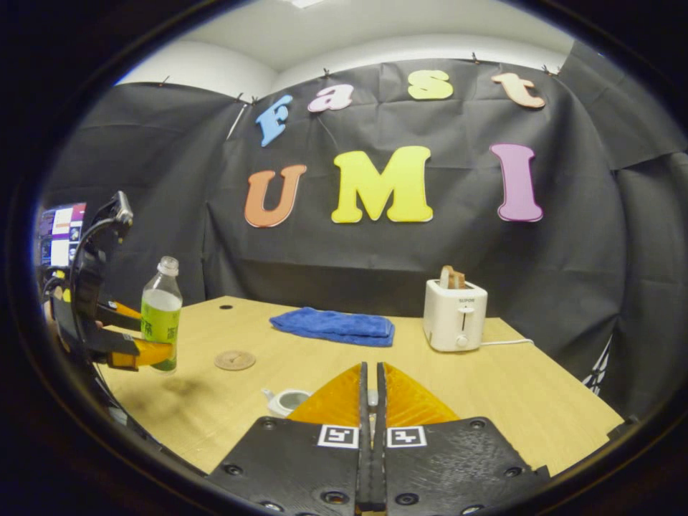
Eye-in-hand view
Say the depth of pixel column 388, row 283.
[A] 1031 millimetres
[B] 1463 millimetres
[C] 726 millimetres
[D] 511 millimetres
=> [C] 726 millimetres
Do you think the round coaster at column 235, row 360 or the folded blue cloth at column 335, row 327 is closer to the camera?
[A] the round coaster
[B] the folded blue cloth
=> [A] the round coaster
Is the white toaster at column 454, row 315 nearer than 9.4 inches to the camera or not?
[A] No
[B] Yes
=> [A] No
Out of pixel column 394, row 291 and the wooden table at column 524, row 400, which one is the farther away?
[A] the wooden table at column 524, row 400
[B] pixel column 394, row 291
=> [B] pixel column 394, row 291
